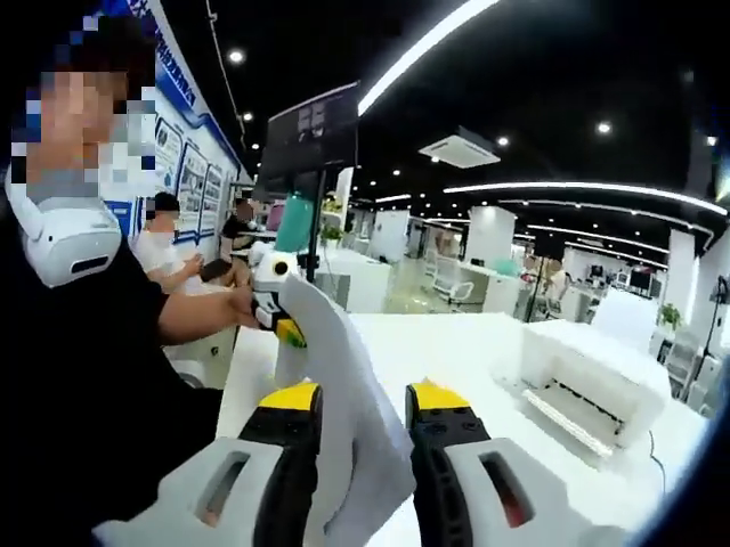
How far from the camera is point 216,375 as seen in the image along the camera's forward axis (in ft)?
4.33

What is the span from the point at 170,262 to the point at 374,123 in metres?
3.40

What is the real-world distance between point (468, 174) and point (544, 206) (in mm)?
2319

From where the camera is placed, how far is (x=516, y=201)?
4640mm

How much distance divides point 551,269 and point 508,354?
4066 mm

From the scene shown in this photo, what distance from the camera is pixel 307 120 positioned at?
84.4cm

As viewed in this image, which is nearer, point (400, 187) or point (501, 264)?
point (501, 264)

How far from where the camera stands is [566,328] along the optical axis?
44.7 centimetres

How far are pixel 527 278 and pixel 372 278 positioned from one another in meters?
2.98

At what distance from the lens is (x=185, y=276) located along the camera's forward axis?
1153 millimetres

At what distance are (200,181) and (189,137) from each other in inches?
32.75

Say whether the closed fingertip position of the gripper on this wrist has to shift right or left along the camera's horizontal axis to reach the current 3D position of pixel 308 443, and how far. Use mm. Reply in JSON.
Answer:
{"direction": "left", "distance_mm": 29}

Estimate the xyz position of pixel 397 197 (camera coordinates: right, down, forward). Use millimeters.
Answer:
(768, -1817, 5230)

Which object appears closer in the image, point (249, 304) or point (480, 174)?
point (249, 304)

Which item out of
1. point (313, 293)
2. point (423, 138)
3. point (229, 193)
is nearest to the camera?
point (313, 293)

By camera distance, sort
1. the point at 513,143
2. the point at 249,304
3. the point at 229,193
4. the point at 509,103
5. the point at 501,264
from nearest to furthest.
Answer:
the point at 249,304, the point at 509,103, the point at 513,143, the point at 501,264, the point at 229,193

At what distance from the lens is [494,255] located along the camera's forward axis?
5050 mm

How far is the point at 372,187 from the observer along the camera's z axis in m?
5.28

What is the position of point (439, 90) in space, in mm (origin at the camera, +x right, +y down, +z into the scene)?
(893, -2199, 2087)

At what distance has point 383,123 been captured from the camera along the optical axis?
316.7 centimetres

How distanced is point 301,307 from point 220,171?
443.5 centimetres

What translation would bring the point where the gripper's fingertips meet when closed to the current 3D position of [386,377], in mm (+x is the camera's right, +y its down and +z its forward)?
(35, 153, 342)

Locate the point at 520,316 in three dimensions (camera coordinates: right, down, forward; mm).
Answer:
(2742, 677, 3524)

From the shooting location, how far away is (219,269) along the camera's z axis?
141.8 cm

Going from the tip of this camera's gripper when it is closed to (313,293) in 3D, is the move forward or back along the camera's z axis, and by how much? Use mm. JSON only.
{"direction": "forward", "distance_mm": 122}

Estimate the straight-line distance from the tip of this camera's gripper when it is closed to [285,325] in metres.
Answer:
0.20

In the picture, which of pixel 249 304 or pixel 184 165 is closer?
pixel 249 304
